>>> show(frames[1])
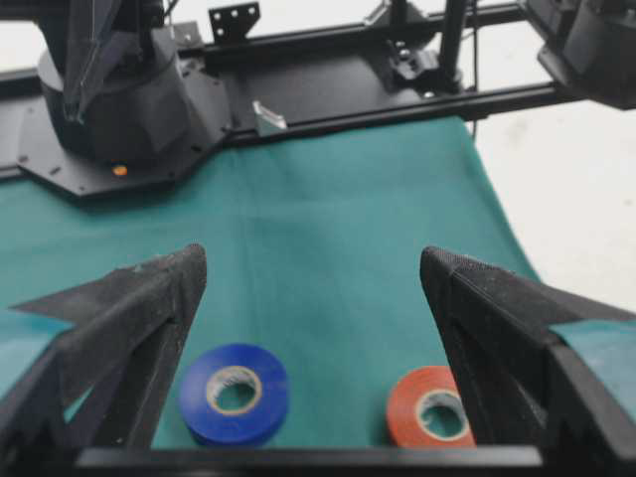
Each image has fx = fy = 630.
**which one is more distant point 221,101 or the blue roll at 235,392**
Point 221,101 is further.

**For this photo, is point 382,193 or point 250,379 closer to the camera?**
Looks like point 250,379.

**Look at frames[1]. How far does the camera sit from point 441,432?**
It's about 42.6 centimetres away.

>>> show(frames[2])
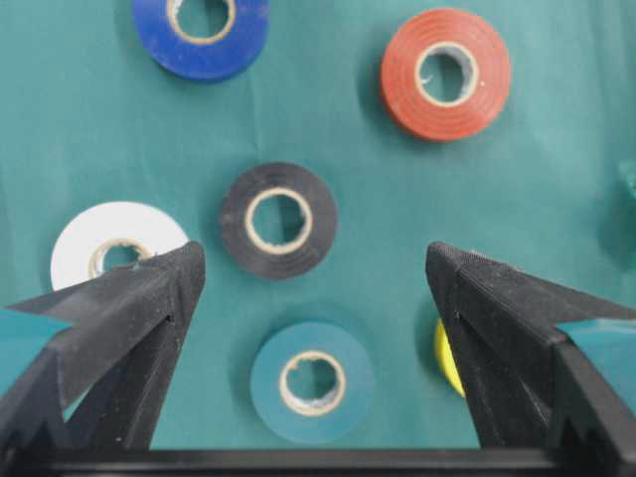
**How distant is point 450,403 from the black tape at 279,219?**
approx 15.5 centimetres

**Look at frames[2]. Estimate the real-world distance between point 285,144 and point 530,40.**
Straight line: 16.3 centimetres.

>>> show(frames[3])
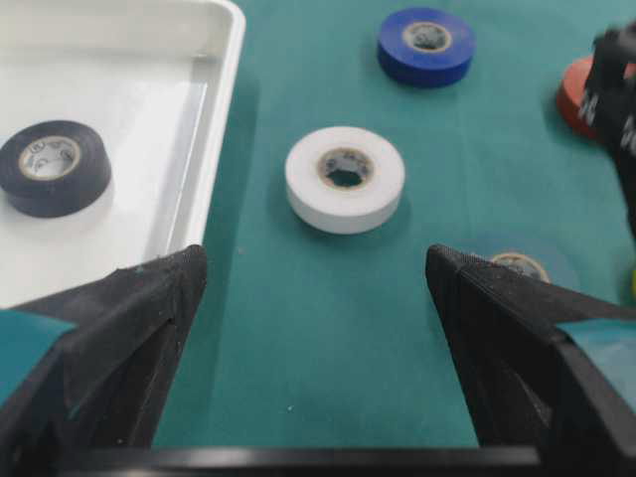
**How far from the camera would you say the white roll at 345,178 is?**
I'd estimate 41.8 centimetres.

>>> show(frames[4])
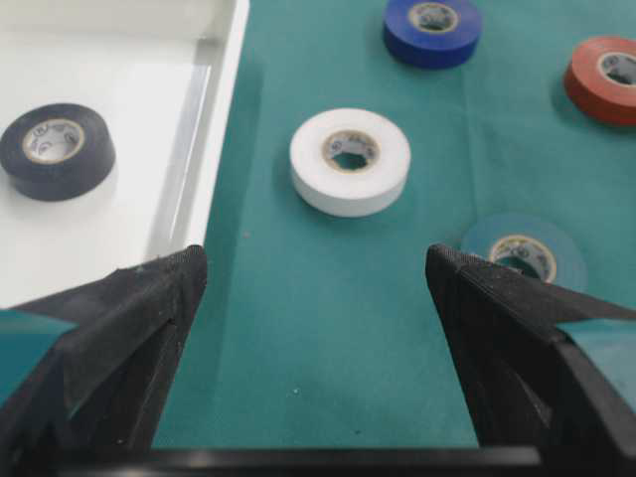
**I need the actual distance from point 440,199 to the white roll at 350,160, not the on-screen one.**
roughly 6.3 centimetres

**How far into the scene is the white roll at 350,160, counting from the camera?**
It's 41.5 centimetres away.

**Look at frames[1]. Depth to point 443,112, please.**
That's 67.2 centimetres.

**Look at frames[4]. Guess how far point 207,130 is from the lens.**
Maybe 39.3 centimetres.

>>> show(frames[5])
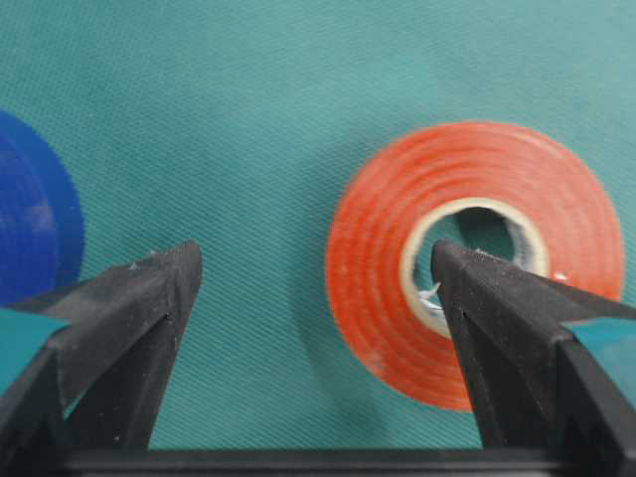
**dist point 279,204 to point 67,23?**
Best guess: 7.8 centimetres.

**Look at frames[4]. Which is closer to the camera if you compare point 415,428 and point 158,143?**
Point 415,428.

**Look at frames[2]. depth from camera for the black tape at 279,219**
38.1 centimetres.

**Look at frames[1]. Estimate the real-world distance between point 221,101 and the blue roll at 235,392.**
I'd say 33.0 centimetres.

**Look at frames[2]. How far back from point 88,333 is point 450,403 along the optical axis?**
Around 29.1 centimetres deeper.

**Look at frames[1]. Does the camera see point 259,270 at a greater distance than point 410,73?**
no

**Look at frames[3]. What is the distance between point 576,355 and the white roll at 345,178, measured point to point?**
They're about 33.1 centimetres apart.

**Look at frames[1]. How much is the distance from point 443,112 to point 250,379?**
My estimate is 37.2 centimetres.

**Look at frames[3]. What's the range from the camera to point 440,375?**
Depth: 34.3 centimetres.

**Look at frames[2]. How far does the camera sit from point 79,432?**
I'd estimate 12.4 centimetres.

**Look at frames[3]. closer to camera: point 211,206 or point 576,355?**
Point 576,355 is nearer.

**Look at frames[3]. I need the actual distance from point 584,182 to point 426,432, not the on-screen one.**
About 21.3 centimetres, straight-line.

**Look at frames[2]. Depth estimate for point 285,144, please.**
Its depth is about 38.0 centimetres.

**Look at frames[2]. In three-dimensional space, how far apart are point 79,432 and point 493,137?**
They're about 32.3 centimetres apart.

